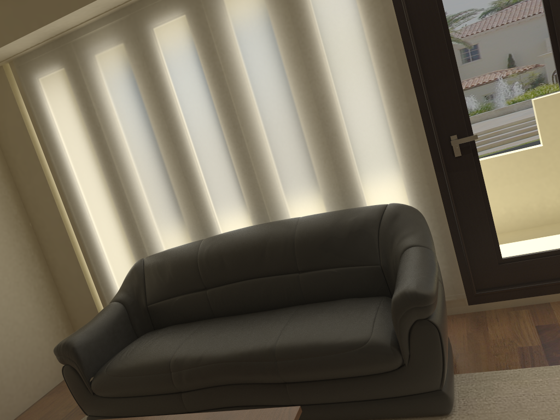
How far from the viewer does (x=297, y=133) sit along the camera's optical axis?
3.19 meters

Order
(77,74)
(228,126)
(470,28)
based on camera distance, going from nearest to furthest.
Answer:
(470,28) → (228,126) → (77,74)

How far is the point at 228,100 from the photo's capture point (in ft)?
10.8

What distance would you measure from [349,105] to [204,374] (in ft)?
5.93

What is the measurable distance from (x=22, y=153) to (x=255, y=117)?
2.10m

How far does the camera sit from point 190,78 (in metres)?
3.33

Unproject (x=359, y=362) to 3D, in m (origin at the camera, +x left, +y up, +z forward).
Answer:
(-0.37, -0.72, 2.30)

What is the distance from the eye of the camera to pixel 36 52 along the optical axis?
12.1ft

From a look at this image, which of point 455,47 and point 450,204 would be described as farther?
point 450,204

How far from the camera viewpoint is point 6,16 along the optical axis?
334cm

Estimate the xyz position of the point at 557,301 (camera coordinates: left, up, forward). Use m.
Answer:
(-1.69, -0.56, 2.96)

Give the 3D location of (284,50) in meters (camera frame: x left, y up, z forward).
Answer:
(-0.03, 1.02, 3.08)

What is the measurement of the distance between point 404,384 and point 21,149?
3.47m

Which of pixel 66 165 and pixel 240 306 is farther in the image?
pixel 66 165

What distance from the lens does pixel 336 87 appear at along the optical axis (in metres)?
3.04

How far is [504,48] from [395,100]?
655 millimetres

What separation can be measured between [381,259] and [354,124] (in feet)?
2.87

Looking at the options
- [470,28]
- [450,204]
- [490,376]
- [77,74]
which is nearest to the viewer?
[490,376]

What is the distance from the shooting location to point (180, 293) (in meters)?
3.30

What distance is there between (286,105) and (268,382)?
1710 millimetres

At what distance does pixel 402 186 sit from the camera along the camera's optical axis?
3062mm

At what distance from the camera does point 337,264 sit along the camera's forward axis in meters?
2.88

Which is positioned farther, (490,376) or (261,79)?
(261,79)
